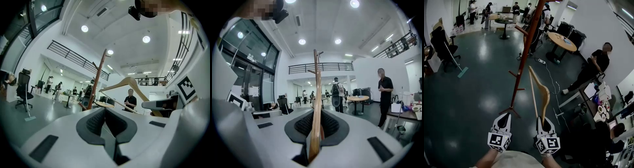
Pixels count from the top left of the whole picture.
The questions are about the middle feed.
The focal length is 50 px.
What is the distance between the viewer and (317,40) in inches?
158.01

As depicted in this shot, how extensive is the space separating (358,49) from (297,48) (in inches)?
306.88

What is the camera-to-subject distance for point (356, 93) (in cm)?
330.1

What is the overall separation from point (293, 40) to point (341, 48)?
5.227 metres

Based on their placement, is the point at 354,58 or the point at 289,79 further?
the point at 354,58

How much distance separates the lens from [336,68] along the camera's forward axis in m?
4.765

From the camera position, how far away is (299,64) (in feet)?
15.261

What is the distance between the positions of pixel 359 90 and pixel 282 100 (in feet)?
17.935

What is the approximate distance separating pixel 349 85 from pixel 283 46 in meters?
7.054

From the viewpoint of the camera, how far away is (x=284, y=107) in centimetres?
205.5

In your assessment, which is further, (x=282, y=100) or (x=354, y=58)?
(x=354, y=58)

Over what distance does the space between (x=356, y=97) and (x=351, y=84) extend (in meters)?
6.389

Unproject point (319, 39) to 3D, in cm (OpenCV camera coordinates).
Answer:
(7.1, -450.4, 386.7)

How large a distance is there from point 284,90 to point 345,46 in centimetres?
805.3

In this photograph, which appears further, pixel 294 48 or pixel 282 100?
pixel 294 48

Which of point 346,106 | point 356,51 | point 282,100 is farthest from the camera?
point 356,51

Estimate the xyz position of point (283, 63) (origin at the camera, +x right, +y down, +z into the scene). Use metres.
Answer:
(-3.039, -1.839, 3.630)

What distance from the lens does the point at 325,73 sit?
4.546 meters

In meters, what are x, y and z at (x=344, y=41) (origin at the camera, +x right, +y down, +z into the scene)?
(2.863, -4.777, 4.041)

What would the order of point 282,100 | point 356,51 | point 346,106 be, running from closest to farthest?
1. point 282,100
2. point 346,106
3. point 356,51

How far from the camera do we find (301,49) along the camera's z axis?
4.472 meters

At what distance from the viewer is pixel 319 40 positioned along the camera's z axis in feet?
13.139

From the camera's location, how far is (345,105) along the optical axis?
3.364m
